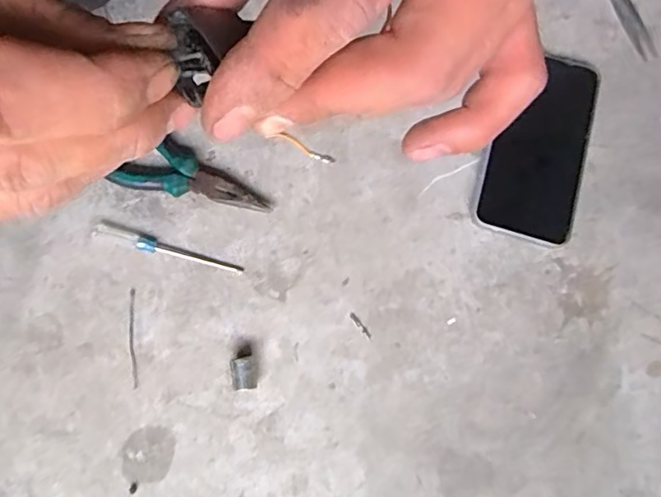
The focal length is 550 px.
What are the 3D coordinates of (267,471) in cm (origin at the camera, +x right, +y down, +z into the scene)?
(-4.9, 16.8, 41.3)

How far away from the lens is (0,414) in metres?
0.406

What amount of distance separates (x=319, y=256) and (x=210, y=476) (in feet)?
0.616

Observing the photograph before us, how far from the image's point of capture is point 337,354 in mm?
432

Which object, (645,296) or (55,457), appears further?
(645,296)

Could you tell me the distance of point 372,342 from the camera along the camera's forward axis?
0.435 m

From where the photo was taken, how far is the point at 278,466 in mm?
414

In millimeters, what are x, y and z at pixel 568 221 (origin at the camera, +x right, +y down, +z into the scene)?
(188, -22, 450)

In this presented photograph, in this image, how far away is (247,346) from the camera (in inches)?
16.84

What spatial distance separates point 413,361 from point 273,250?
0.142 metres

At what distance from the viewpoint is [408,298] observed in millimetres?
445

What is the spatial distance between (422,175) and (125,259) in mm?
254

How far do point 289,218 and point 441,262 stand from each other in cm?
12.8

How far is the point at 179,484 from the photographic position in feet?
1.337

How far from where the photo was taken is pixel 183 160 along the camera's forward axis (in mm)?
437

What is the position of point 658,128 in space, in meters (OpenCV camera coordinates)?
(0.277, -0.102, 0.486)

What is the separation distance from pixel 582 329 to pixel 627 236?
0.089 metres

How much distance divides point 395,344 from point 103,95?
353mm

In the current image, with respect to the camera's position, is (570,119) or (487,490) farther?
(570,119)

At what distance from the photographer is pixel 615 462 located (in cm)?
43.8

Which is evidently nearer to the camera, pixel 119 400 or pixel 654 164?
pixel 119 400
